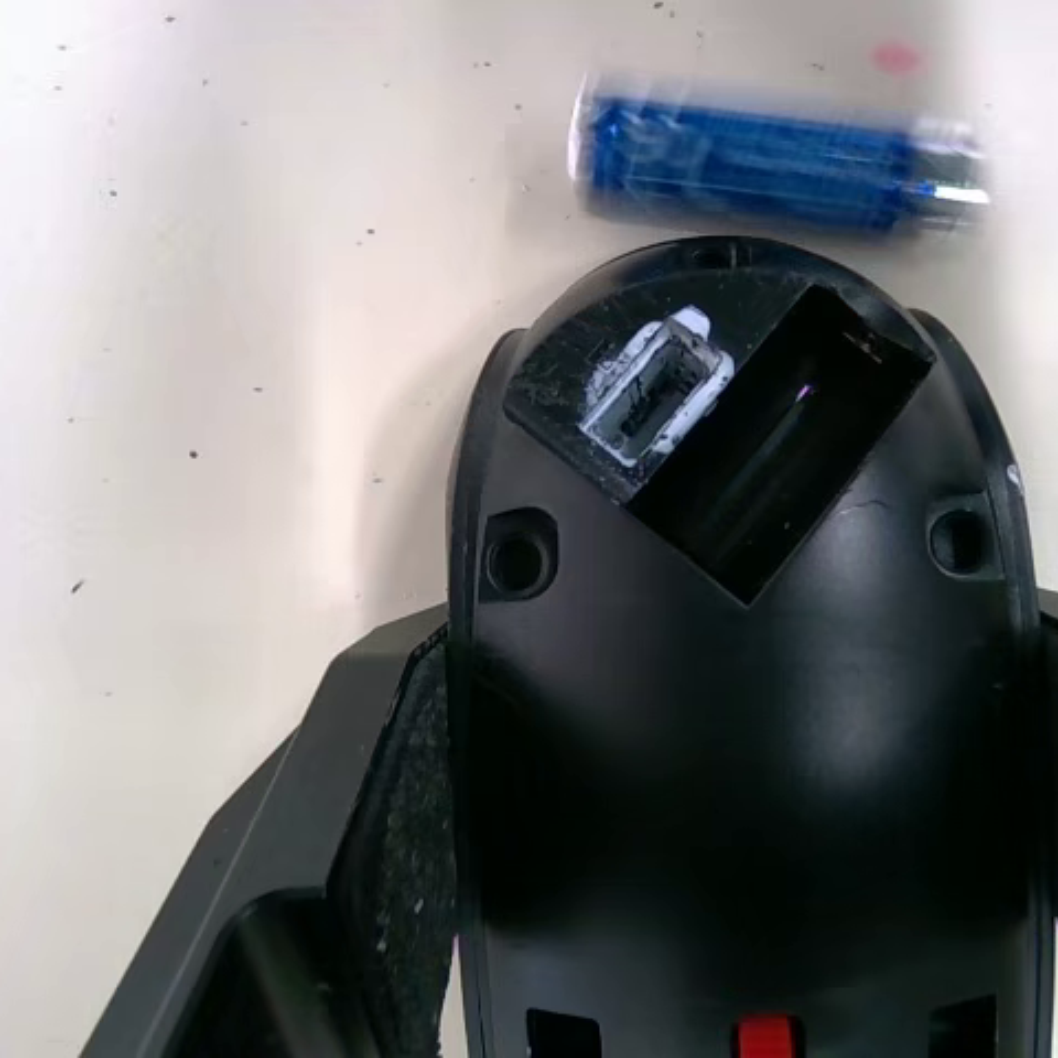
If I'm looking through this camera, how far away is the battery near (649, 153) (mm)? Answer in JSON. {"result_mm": 104}
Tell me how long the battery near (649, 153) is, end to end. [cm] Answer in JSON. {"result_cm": 5.2}
